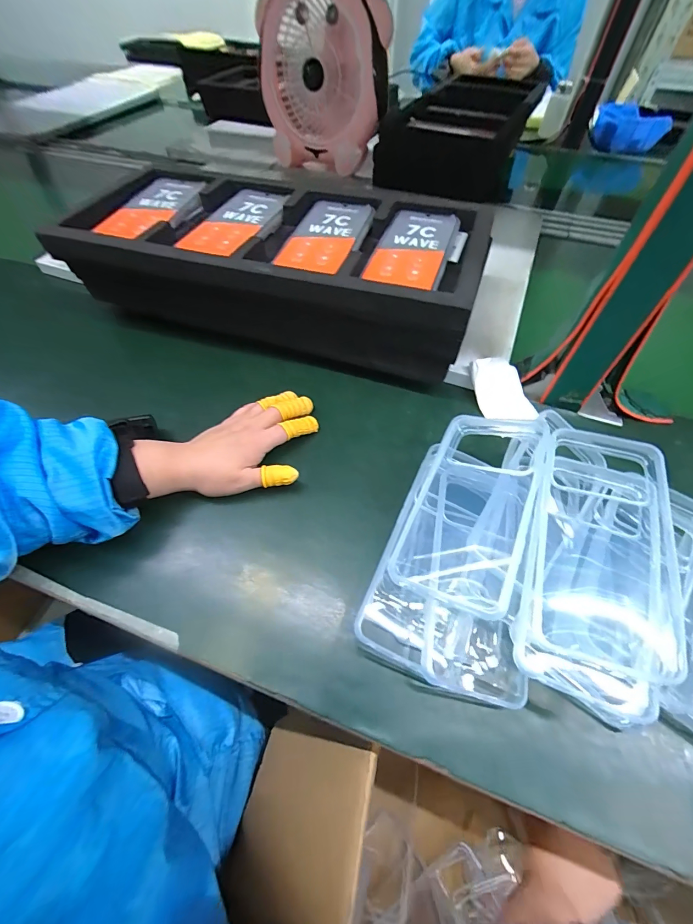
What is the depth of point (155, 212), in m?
0.455
